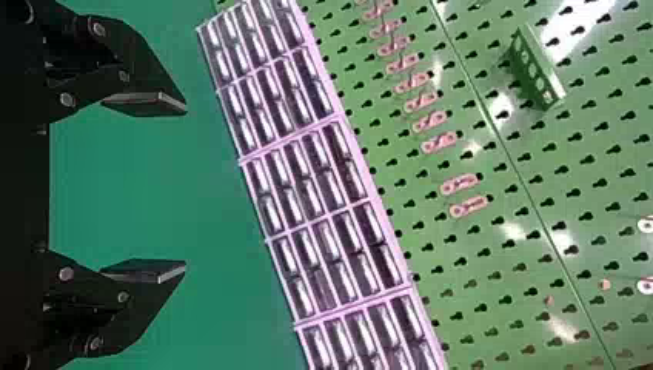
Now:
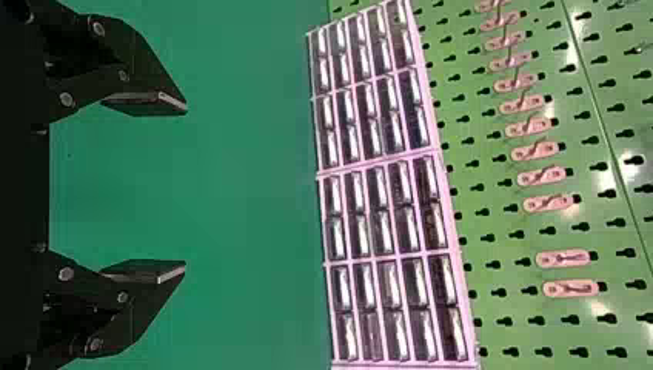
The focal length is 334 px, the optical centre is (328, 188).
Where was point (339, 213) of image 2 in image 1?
[268, 191]
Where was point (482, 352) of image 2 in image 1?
[416, 277]
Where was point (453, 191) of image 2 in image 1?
[364, 150]
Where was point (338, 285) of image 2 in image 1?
[282, 256]
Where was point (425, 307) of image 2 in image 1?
[360, 251]
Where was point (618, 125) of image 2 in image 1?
[475, 69]
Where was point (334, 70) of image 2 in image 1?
[232, 60]
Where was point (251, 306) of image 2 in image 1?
[207, 289]
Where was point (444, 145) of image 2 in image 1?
[347, 112]
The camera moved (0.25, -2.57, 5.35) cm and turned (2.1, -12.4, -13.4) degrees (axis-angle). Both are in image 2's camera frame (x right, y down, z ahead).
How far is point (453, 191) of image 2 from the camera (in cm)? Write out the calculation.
Match in image 1: (364, 150)
Lens distortion: small
Without the rotation = (364, 150) rotated by (-2.1, 12.4, 13.4) degrees = (446, 179)
Disparity in y = 179 - 191 = -12 px
Pixels from centre = 179 - 188 = -9 px
Depth = (focal length × move down - pixels from centre × move ahead) / disparity = (334 × (-2.57) - (-9) × 5.35) / (-12) = (-858.38 - (-48.15)) / (-12) = -810.23 / (-12) = 67.5 cm
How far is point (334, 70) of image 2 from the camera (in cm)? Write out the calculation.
Match in image 1: (232, 60)
Lens distortion: small
Without the rotation = (232, 60) rotated by (-2.1, 12.4, 13.4) degrees = (336, 67)
Disparity in y = 67 - 70 = -3 px, too small to triangulate
Depth by eye ≈ 66.7 cm
